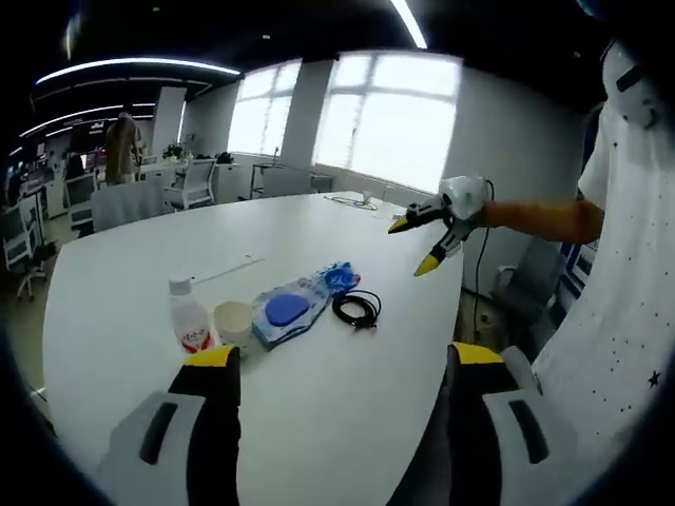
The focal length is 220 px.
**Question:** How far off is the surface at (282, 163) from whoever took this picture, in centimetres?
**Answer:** Around 319.2 centimetres

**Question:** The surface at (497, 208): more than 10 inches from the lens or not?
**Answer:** Yes

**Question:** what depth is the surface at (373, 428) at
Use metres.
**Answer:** Around 0.248 metres

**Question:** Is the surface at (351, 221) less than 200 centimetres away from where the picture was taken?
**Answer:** Yes

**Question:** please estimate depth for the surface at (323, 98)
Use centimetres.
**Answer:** Around 257.2 centimetres

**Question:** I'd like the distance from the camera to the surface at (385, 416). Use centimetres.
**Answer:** Around 27.0 centimetres

